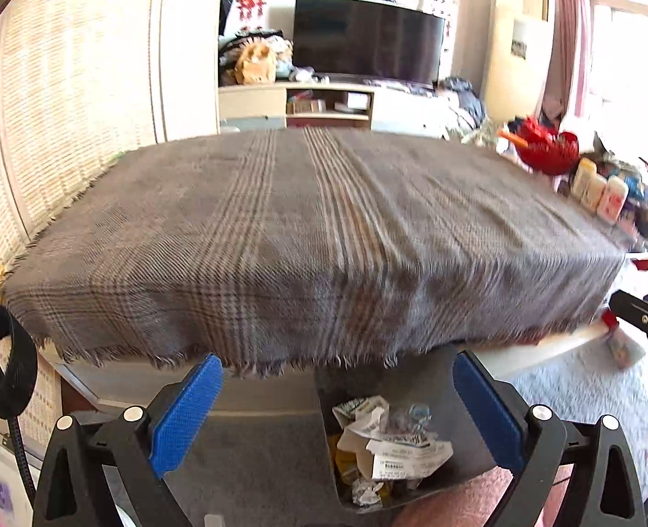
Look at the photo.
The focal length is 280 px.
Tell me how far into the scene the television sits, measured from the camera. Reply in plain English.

It's roughly 1.465 m from the lens.

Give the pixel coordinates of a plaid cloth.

column 311, row 244

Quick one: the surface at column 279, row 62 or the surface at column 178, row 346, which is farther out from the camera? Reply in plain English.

It's the surface at column 279, row 62.

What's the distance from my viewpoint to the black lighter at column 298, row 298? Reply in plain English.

No black lighter in view, so I can't say.

